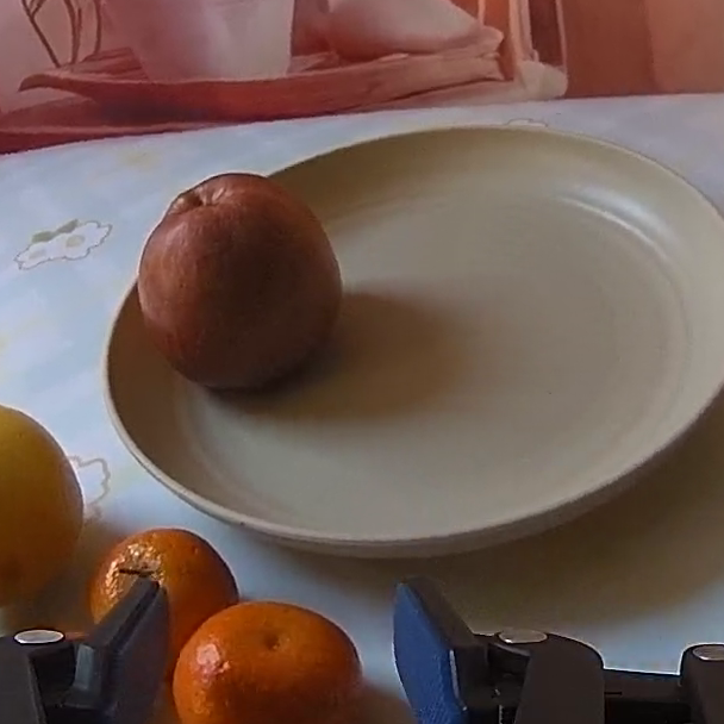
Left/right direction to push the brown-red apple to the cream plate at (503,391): right.
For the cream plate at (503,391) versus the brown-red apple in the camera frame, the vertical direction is down.
